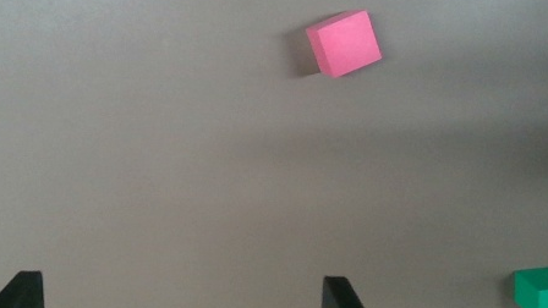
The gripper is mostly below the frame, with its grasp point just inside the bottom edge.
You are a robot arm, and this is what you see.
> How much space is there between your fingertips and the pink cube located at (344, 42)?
~0.432 m
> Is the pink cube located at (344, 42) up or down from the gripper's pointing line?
up
